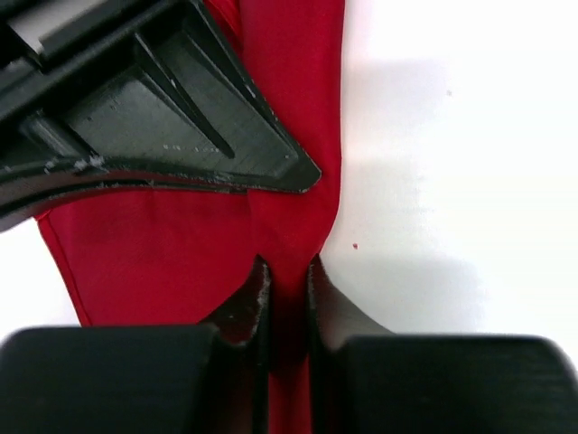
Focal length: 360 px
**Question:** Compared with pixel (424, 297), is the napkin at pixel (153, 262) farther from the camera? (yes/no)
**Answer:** Yes.

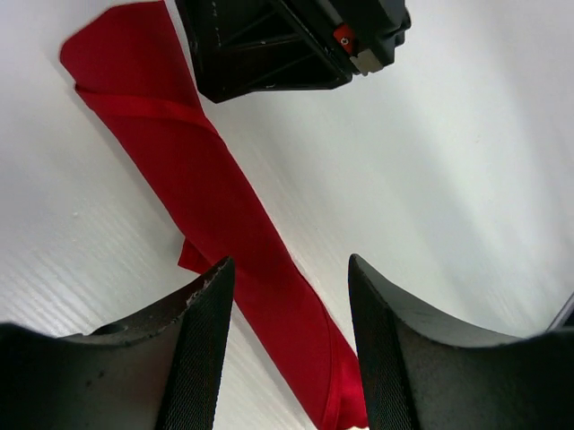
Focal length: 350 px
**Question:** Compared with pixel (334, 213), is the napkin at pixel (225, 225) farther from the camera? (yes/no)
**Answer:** No.

